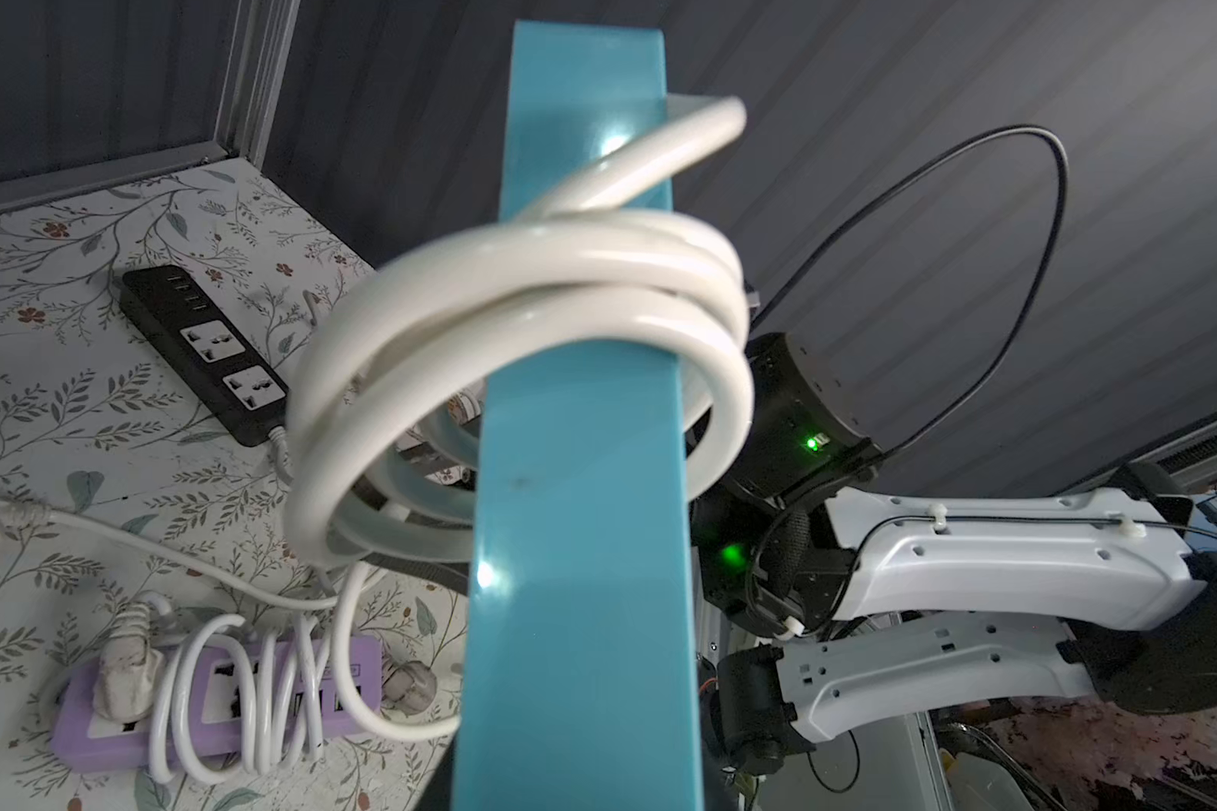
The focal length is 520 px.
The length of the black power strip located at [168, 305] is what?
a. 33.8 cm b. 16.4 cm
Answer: b. 16.4 cm
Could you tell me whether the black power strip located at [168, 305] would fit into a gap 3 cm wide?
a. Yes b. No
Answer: b. No
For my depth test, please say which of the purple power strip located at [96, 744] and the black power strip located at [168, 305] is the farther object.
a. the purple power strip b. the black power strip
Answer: b. the black power strip
